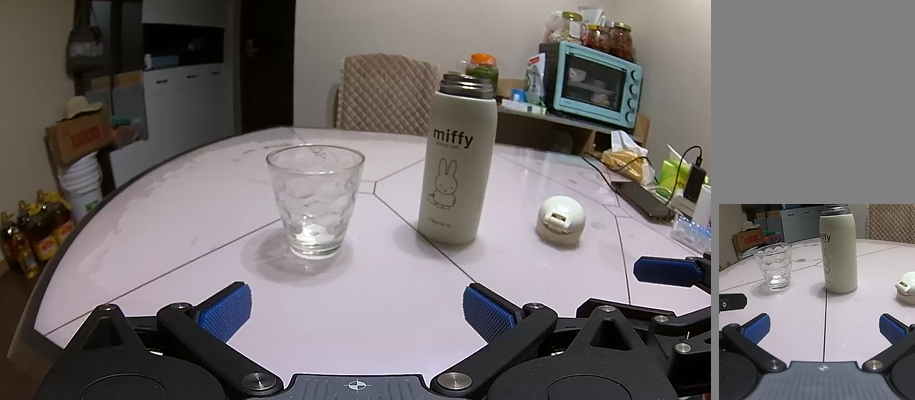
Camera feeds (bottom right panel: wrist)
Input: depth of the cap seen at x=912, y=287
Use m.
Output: 0.259 m
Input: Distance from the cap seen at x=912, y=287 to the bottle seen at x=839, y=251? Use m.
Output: 0.141 m
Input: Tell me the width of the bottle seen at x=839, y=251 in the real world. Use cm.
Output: 6.3 cm
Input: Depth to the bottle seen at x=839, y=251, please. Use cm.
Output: 29.1 cm
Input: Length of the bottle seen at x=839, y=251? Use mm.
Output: 164 mm
